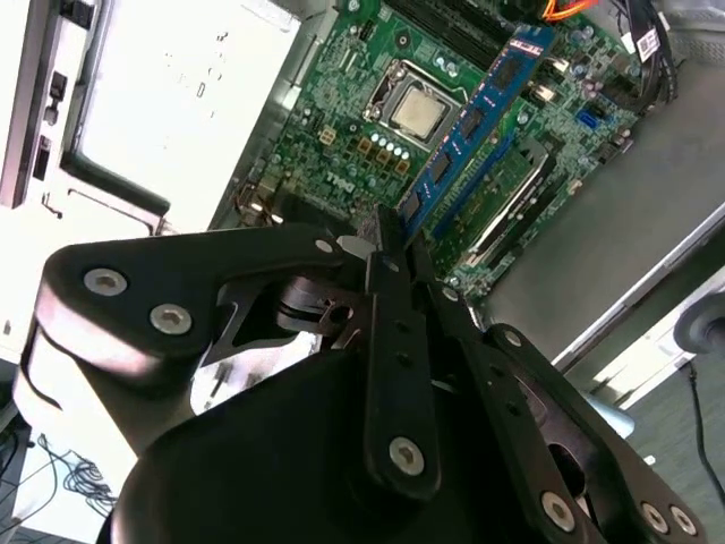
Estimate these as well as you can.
camera range to the green motherboard at (x=330, y=136) - 36.0 centimetres
camera range to the spot at pixel (x=364, y=237) - 15.6 centimetres
camera range to the spot at pixel (x=437, y=499) - 7.0 centimetres
